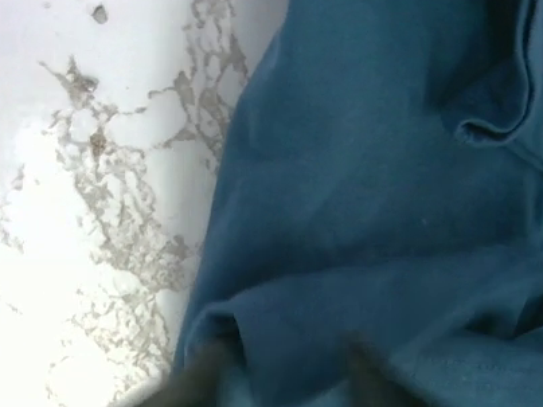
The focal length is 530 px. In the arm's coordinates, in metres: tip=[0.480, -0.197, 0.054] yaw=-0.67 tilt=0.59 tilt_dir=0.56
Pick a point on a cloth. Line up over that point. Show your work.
Cloth: pixel (464, 179)
Spot straight below the gripper: (282, 348)
Offset right in the picture ~ 0.065 m
Offset up in the picture ~ 0.042 m
Picture right, in the arm's axes = (cos(yaw), sin(yaw)) = (cos(-0.67), sin(-0.67)) = (0.784, -0.621)
Picture up, in the arm's axes = (-sin(yaw), cos(yaw)) = (0.621, 0.784)
Move = offset right * picture right + offset up * picture up = 0.065 * (0.784, -0.621) + 0.042 * (0.621, 0.784) = (0.077, -0.007) m
Target = tip + move = (0.480, -0.197) + (0.077, -0.007) = (0.557, -0.204) m
Distance to move = sqrt(0.077**2 + (-0.007)**2) = 0.077 m
Lined up before moving (within 0.02 m)? 0.077 >= 0.02, so no
